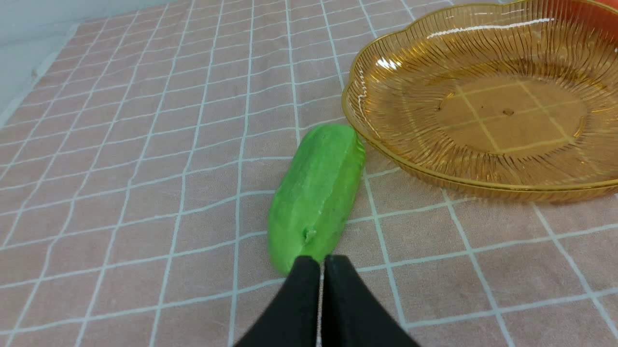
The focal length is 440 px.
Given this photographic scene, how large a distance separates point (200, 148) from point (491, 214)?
23.8 centimetres

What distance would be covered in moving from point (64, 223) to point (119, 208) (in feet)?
0.142

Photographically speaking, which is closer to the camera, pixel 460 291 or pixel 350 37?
pixel 460 291

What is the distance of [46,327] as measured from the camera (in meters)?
0.268

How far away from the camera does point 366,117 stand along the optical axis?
1.118 ft

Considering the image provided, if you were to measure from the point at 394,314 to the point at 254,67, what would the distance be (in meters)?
0.317

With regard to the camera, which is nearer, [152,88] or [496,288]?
[496,288]

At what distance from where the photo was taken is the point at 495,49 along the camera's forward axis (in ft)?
1.223

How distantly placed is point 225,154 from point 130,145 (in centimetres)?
10.1

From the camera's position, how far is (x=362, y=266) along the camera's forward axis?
0.260 meters

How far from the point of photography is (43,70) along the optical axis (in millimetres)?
564

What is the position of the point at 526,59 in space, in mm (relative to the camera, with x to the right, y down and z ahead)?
(179, -99, 364)

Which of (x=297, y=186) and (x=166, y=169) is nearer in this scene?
(x=297, y=186)

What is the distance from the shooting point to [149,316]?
26.3 centimetres

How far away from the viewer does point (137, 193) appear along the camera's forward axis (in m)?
0.347

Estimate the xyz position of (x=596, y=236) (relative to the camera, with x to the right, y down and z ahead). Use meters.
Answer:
(0.162, 0.033, 0.248)

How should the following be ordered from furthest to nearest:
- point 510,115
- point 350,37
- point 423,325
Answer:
1. point 350,37
2. point 510,115
3. point 423,325

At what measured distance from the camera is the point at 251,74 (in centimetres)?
45.3

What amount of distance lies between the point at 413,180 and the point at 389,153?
30 millimetres

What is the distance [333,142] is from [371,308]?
0.206 meters

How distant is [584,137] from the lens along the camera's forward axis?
0.300 metres

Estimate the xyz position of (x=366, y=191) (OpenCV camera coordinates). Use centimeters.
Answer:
(3.9, 0.9, 30.2)

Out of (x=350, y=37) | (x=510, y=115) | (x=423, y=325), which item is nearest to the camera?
(x=423, y=325)
